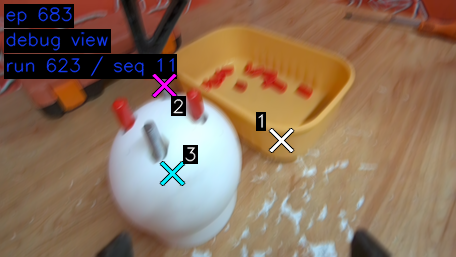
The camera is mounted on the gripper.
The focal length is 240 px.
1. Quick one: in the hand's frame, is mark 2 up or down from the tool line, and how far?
Shift 0.9 centimetres up to line up.
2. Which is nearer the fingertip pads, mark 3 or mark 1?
The closer one is mark 3.
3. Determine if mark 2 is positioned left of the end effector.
Yes.
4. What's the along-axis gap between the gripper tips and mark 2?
Estimated 13.1 centimetres.
